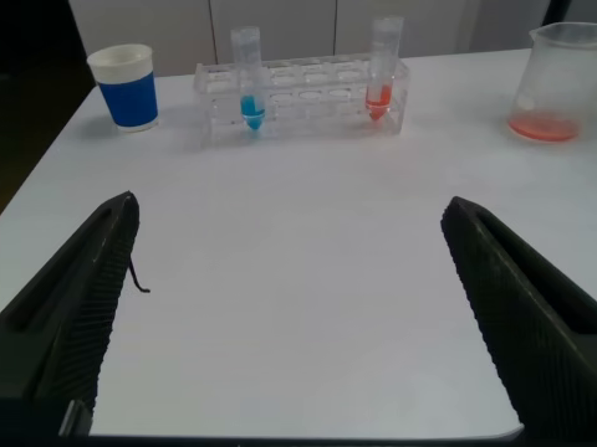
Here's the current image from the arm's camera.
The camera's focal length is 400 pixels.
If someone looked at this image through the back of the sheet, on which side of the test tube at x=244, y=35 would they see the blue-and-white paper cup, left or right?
right

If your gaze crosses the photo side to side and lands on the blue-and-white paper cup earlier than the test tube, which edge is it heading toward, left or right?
right

